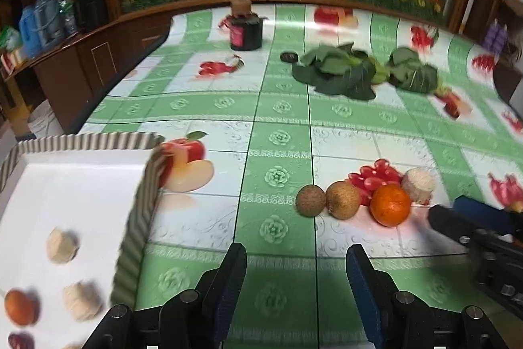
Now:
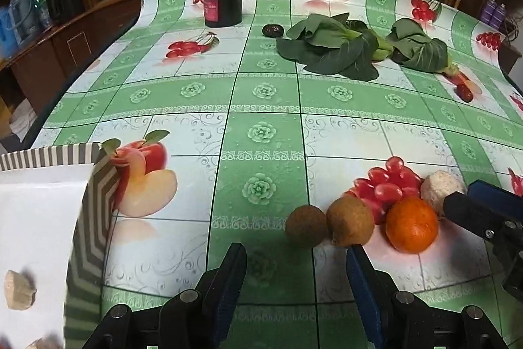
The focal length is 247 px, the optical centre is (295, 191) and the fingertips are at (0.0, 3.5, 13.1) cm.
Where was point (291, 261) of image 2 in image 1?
[299, 226]
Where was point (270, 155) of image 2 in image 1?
[286, 153]
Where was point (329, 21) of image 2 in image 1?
[336, 51]
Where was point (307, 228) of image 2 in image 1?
[311, 200]
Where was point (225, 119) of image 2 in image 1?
[251, 126]
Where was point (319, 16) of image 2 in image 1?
[327, 47]
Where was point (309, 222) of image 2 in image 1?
[313, 196]
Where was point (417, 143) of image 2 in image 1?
[402, 150]
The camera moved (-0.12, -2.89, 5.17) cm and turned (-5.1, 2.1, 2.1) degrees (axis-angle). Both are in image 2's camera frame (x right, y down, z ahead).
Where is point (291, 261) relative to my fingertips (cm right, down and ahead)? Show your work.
Same point in image 1: (299, 226)
Lens distortion: small
With the camera's turn undone = (299, 226) rotated by (5.1, -2.1, -2.1) degrees = (291, 204)
Parallax in y = 204 − 261 = -57 px
Pixels from centre = 204 − 191 = 13 px
Depth = (focal length × move down − pixels from centre × move ahead) / parallax = (247 × (-2.89) − 13 × 5.17) / (-57) = (-713.83 − 67.21) / (-57) = -781.04 / (-57) = 13.7 cm
Right of the camera = (x − centre x) × depth / focal length = (291 − 295) × 13.7 / 247 = -0.2 cm
Down from the camera = (y − centre y) × depth / focal length = (261 − 191) × 13.7 / 247 = 3.9 cm
Offset = (right, down, depth) − fingertips = (-0.2, 3.9, 13.7) − (0.0, 3.5, 13.1) = (-0.2, 0.4, 0.6) cm
Between the fingers? yes
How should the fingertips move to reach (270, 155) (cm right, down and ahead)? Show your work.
Same point in image 1: (286, 153)
Lens distortion: small
With the camera's turn undone = (286, 153) rotated by (5.1, -2.1, -2.1) degrees = (275, 131)
Parallax in y = 131 − 155 = -24 px
Pixels from centre = 131 − 191 = -60 px
Depth = (focal length × move down − pixels from centre × move ahead) / parallax = (247 × (-2.89) − (-60) × 5.17) / (-24) = (-713.83 − (-310.2)) / (-24) = -403.63 / (-24) = 16.8 cm
Right of the camera = (x − centre x) × depth / focal length = (270 − 295) × 16.8 / 247 = -1.7 cm
Down from the camera = (y − centre y) × depth / focal length = (155 − 191) × 16.8 / 247 = -2.4 cm
Offset = (right, down, depth) − fingertips = (-1.7, -2.4, 16.8) − (0.0, 3.5, 13.1) = (-1.7, -5.9, 3.7) cm
Between the fingers? no
